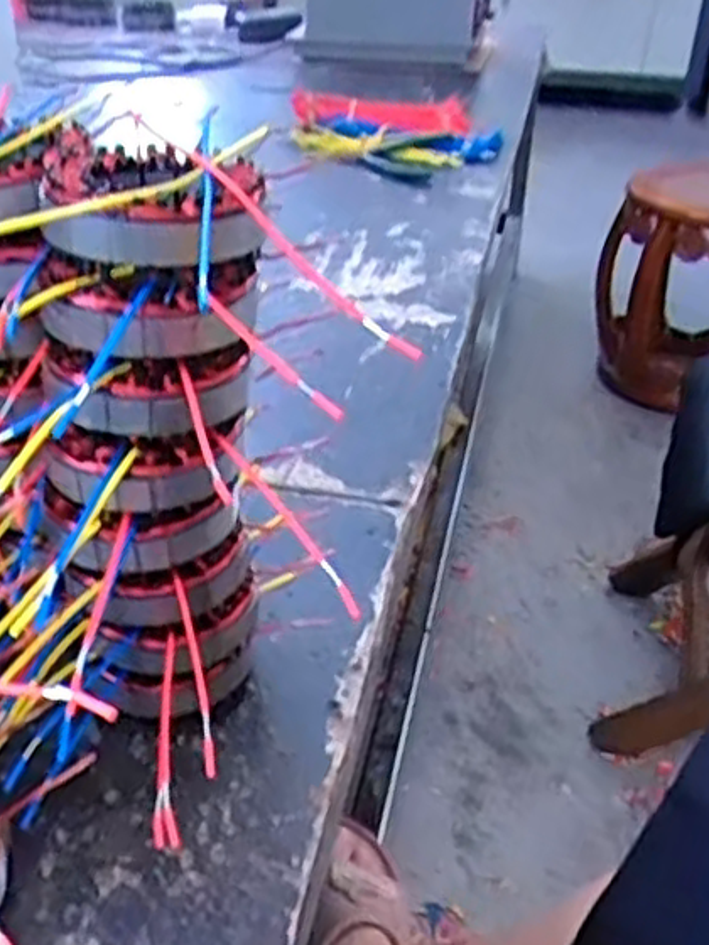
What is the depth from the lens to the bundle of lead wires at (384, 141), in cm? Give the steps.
Opposite edges: (291, 133), (503, 141)
Physical size across the view ≈ 28.3 cm
Apparent size = √((503 - 291)² + (141 - 133)²) = 212 px
Focal length ≈ 1010 px
Distance from the camera = focal length × physical size / apparent size = 1010 × 28.3 / 212 = 134.8 cm
